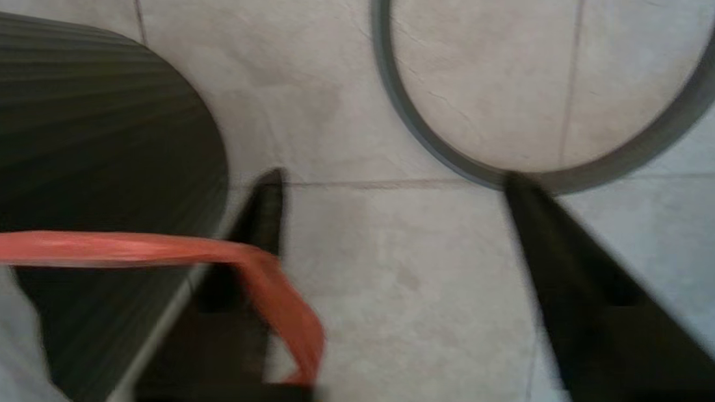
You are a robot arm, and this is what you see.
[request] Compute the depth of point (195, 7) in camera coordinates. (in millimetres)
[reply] 278 mm
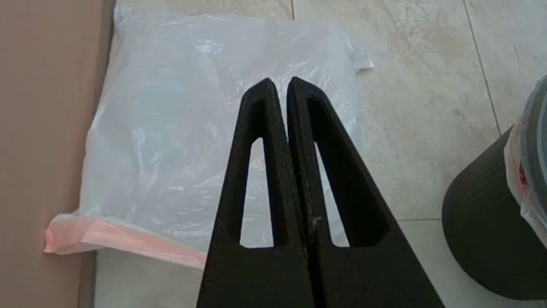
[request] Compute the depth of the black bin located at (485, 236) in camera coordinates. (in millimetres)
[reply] 636 mm
